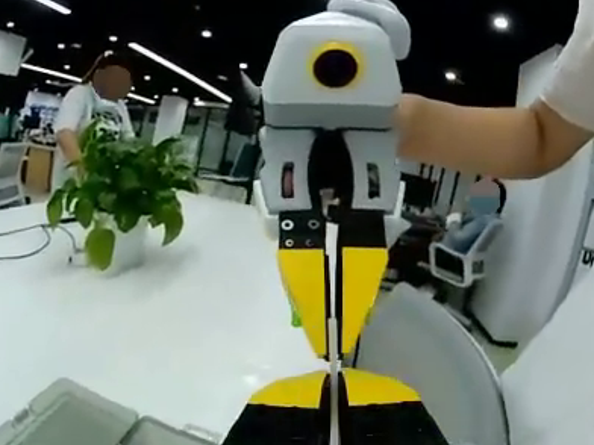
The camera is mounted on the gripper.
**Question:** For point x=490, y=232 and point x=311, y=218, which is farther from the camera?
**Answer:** point x=490, y=232

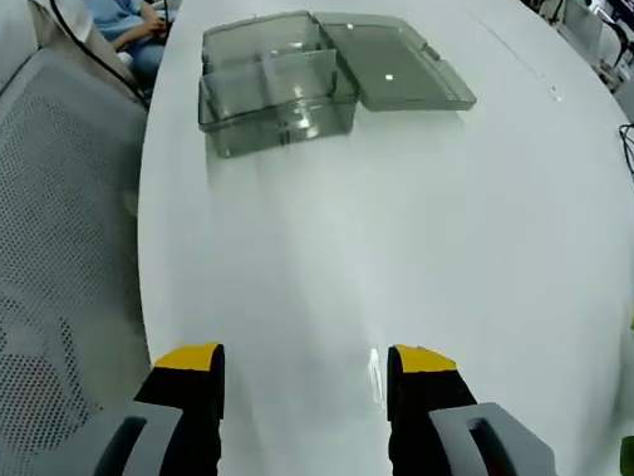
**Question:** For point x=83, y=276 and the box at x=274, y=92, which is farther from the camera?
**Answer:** the box at x=274, y=92

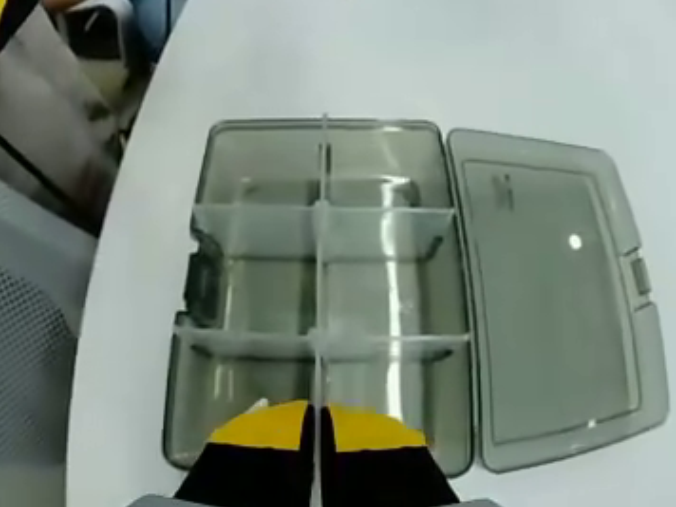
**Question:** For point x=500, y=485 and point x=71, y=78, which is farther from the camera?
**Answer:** point x=71, y=78

